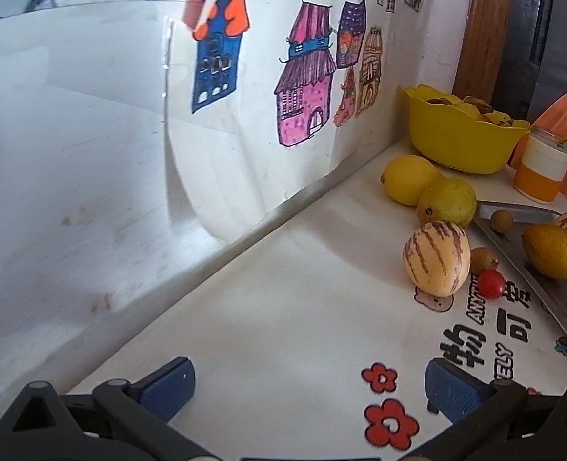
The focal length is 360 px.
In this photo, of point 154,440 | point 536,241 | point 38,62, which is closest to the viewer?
point 154,440

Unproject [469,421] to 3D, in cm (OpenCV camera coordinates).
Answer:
(4.1, 4.1, 6.4)

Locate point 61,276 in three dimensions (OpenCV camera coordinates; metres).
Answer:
(-0.100, 0.017, 0.139)

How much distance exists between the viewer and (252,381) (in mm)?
167

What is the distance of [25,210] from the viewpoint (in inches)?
4.50

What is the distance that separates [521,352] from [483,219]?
20.7 cm

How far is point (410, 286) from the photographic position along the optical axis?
0.850 ft

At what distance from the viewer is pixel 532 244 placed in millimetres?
286

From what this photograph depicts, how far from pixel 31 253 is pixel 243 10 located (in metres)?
0.159

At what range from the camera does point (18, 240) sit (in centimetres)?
11.4

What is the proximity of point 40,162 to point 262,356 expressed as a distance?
0.142 metres

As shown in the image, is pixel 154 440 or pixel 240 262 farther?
pixel 240 262

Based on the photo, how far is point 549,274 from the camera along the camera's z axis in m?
0.277

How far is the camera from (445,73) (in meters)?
0.585

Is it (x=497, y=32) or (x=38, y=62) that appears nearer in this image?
(x=38, y=62)

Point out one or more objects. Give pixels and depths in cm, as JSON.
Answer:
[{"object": "small brown fruit", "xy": [501, 220], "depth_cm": 34.7}]

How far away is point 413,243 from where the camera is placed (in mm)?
248

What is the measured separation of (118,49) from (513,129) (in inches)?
18.71
